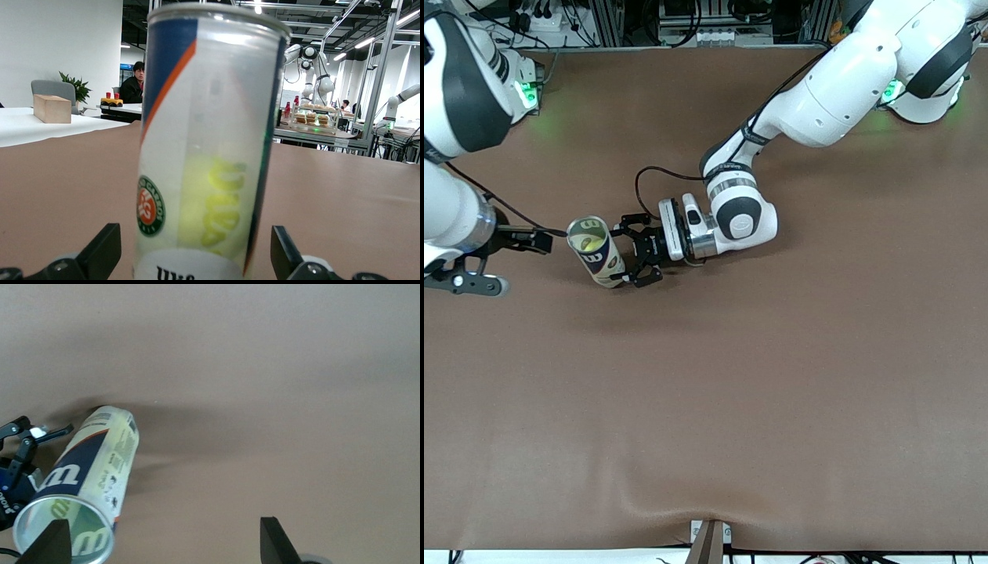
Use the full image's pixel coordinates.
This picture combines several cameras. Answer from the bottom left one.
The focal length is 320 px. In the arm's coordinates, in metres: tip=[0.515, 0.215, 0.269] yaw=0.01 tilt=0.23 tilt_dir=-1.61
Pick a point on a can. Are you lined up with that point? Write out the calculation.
Can: at (98, 464)
Going straight down, the gripper lands at: (178, 381)
Offset right in the picture ~ -0.068 m
Offset up in the picture ~ -0.033 m
Picture right, in the arm's axes = (cos(yaw), sin(yaw)) = (cos(0.01), sin(0.01)) = (1.000, 0.010)
Picture up, in the arm's axes = (-sin(yaw), cos(yaw)) = (-0.010, 1.000)
Move = offset right * picture right + offset up * picture up = -0.068 * (1.000, 0.010) + (-0.033) * (-0.010, 1.000) = (-0.068, -0.034) m
Target = tip + move = (0.515, 0.215) + (-0.068, -0.034) = (0.447, 0.181) m
Length of the move = sqrt((-0.068)**2 + (-0.034)**2) = 0.076 m
Lined up (within 0.02 m)? 0.076 >= 0.02, so no
